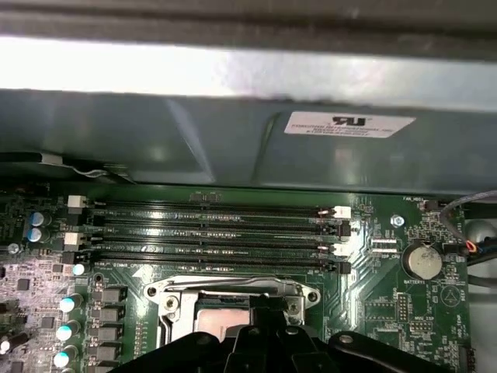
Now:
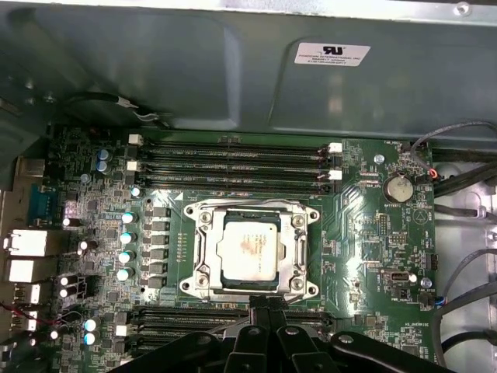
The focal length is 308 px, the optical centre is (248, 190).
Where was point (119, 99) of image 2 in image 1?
[44, 159]
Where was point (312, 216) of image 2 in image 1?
[311, 298]
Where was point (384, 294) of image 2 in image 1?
out of view
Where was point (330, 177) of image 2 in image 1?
[335, 251]
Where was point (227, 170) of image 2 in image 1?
[200, 238]
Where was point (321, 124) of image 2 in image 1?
[324, 181]
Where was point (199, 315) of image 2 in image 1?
out of view
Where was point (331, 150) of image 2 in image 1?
[336, 215]
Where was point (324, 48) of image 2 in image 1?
[335, 119]
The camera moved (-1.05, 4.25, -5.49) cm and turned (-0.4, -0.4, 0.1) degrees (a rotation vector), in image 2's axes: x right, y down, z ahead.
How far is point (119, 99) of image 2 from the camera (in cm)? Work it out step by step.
Match in image 1: (44, 159)
Lens distortion: small
With the camera's turn undone = (44, 159) rotated by (0.4, 0.4, -0.1) degrees = (47, 157)
Parallax in x = 47 - 119 = -72 px
Pixels from centre = 47 - 248 = -201 px
Depth = (focal length · move right - pixels from centre · move ahead) / parallax = (308 · (-1.05) - (-201) · (-5.49)) / (-72) = (-323.4 - 1103.49) / (-72) = -1426.89 / (-72) = 19.8 cm
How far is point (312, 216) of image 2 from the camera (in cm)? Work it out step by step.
Match in image 1: (311, 298)
Lens distortion: small
With the camera's turn undone = (311, 298) rotated by (0.4, 0.4, -0.1) degrees = (313, 296)
Parallax in y = 296 - 216 = 80 px
Pixels from centre = 296 - 190 = 106 px
Depth = (focal length · move down - pixels from centre · move ahead) / parallax = (308 · 4.25 - 106 · (-5.49)) / 80 = (1309 - (-581.94)) / 80 = 1890.94 / 80 = 23.6 cm
